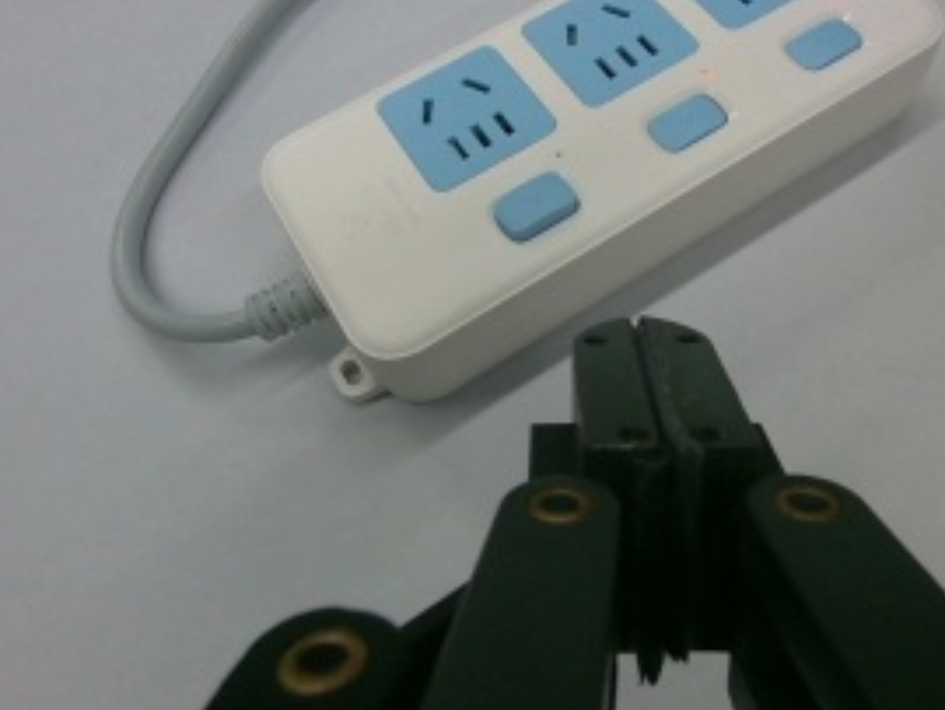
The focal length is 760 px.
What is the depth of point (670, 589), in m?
0.08
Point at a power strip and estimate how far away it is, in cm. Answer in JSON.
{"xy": [498, 187], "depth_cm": 17.4}
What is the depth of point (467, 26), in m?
0.24
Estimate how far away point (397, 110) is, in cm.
18.6
